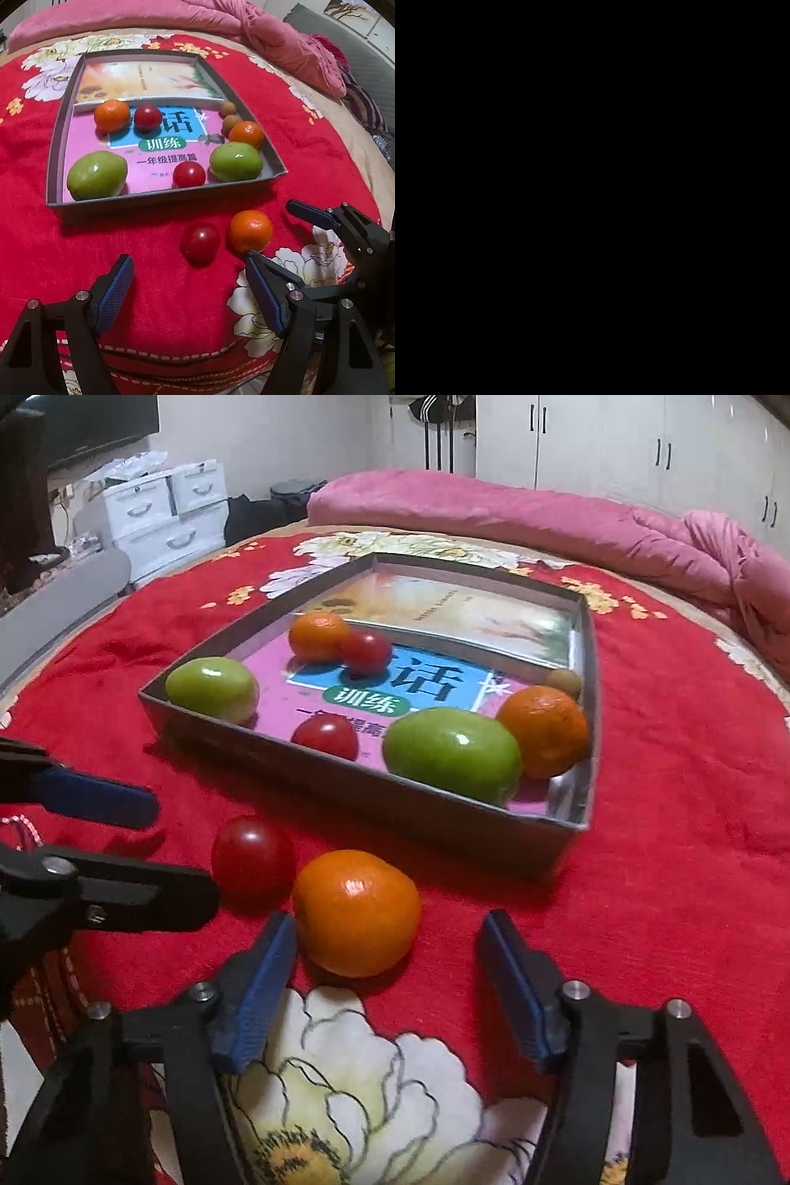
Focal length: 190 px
Would you say the loose tomato @ 200,241 sits under 300 millimetres away from the camera? yes
Please identify which of pixel 100,289 and pixel 233,241 is nearest the camera. pixel 100,289
What's the distance to the loose orange @ 250,231 from the camera position? 150 millimetres
What depth does the camera see the grey tray @ 55,146 at? 128 millimetres
camera to pixel 278,266 distance pls 123 millimetres
Let me know the depth of pixel 182,87. 241 millimetres
What distance separates pixel 39,160 from the camera? 141 millimetres
Need depth of pixel 105,217 from the camera. 138 millimetres
